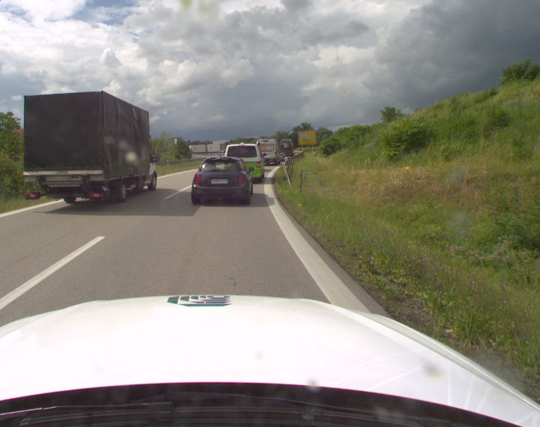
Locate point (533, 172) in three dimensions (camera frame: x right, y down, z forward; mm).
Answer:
(5436, -966, 9427)

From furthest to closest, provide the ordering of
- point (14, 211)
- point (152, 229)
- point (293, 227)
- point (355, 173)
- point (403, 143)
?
point (403, 143) → point (355, 173) → point (14, 211) → point (293, 227) → point (152, 229)

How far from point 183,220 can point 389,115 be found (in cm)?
7325

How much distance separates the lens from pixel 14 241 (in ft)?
20.8

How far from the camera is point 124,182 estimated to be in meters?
11.9

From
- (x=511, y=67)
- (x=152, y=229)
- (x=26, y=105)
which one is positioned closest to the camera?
(x=152, y=229)

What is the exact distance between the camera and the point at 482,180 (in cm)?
1029

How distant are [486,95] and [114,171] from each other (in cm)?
3035

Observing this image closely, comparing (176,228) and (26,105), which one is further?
(26,105)

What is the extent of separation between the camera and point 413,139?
23430mm

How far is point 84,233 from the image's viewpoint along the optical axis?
23.5 feet

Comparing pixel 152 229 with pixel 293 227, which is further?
pixel 293 227

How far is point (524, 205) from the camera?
854 centimetres

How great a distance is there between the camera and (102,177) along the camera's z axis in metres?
9.41

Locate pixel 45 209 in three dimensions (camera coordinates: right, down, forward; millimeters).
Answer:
(-6385, -27, 9999)

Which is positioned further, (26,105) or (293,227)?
(26,105)

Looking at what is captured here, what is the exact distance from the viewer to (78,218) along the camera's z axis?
345 inches

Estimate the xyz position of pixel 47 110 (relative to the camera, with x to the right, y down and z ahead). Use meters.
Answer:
(-5.87, -2.60, 8.90)

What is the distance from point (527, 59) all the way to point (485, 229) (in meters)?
49.4

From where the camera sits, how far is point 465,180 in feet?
35.8

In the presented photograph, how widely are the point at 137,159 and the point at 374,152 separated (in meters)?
18.9

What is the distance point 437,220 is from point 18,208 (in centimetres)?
1089

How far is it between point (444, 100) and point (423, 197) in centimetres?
3229
